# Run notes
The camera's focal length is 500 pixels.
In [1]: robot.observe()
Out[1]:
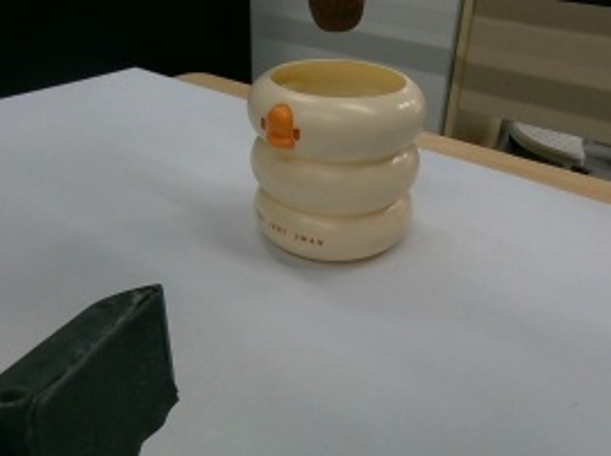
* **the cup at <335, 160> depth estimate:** 10in
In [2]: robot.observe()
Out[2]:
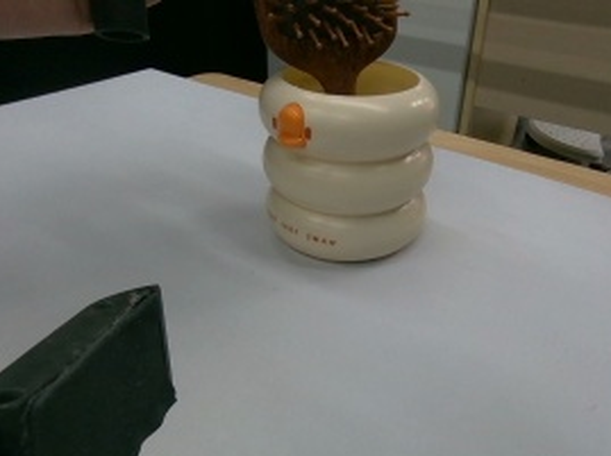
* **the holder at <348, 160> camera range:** 10in
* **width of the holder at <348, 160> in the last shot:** 4in
